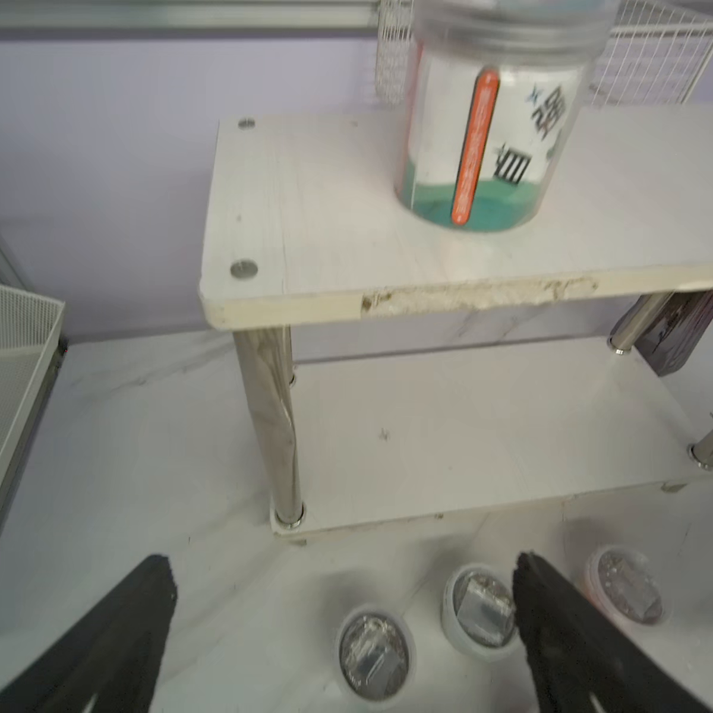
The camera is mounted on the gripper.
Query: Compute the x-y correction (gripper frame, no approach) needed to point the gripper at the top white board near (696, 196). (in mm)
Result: right: 209 millimeters / up: 57 millimeters
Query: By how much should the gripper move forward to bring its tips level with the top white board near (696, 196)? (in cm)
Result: 19.1 centimeters
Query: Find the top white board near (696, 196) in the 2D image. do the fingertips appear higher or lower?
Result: lower
